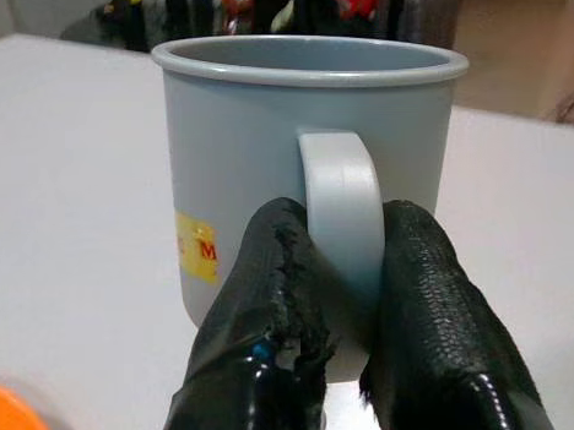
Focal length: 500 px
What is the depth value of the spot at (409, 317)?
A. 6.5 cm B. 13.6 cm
A

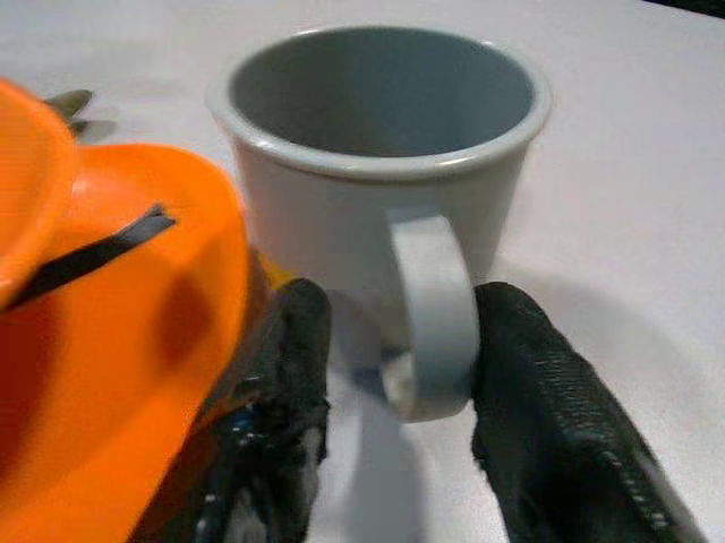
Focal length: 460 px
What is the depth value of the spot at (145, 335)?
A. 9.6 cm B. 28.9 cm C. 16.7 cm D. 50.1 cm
C

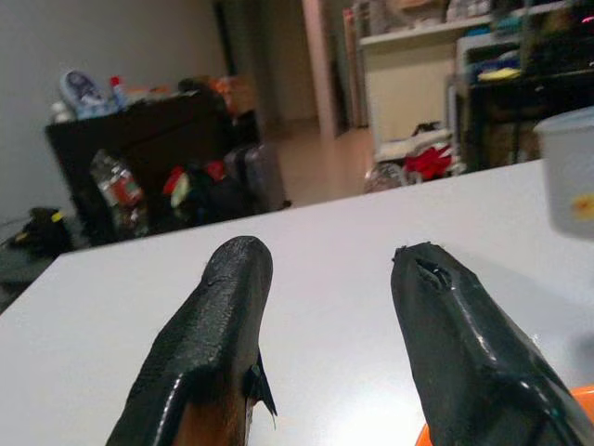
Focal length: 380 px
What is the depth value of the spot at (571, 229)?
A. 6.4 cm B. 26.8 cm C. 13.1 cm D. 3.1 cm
B

